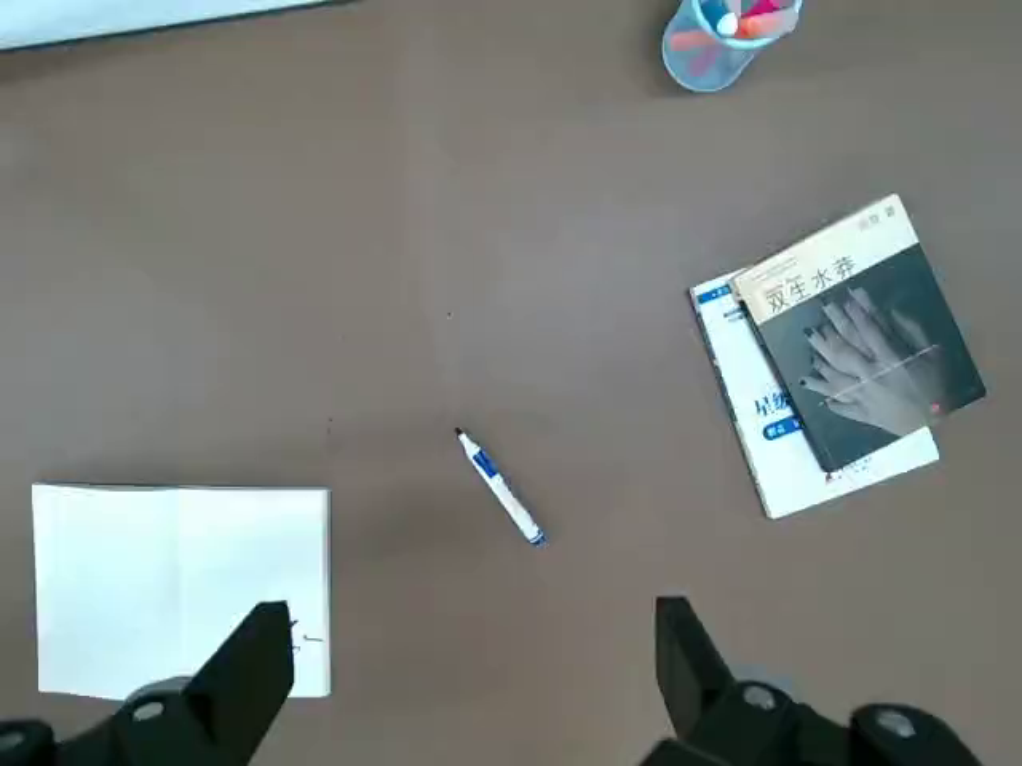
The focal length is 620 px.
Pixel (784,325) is 23 mm above the table.
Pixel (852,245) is 27 mm above the table.
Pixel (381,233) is 0 mm above the table.
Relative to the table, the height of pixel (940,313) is 28 mm.
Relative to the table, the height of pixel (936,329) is 27 mm.
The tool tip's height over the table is 448 mm.
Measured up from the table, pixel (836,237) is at 26 mm.
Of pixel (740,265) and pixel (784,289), pixel (740,265) is lower.
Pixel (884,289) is 28 mm above the table.
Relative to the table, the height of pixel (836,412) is 20 mm.
